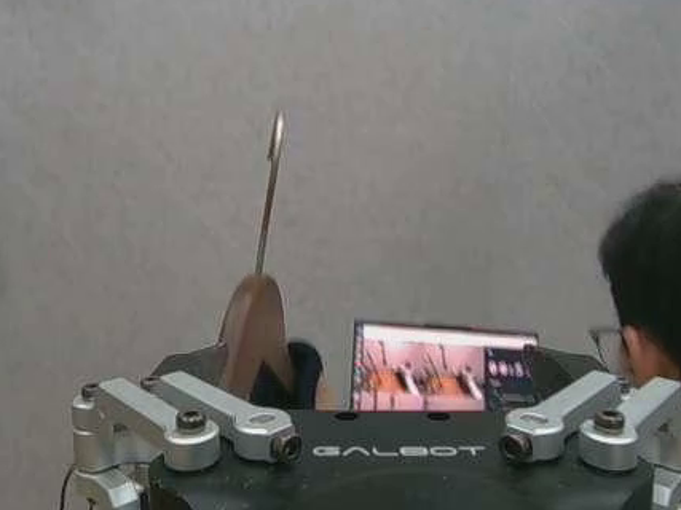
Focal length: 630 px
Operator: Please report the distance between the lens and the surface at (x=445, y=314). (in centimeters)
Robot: 131 cm.
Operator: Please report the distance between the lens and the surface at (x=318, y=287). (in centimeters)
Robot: 129 cm.
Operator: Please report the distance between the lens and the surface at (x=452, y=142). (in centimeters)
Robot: 127 cm.
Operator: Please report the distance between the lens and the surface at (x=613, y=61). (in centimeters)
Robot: 127 cm.
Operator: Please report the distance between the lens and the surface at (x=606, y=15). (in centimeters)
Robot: 125 cm.
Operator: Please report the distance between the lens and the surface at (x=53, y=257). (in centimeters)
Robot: 127 cm.
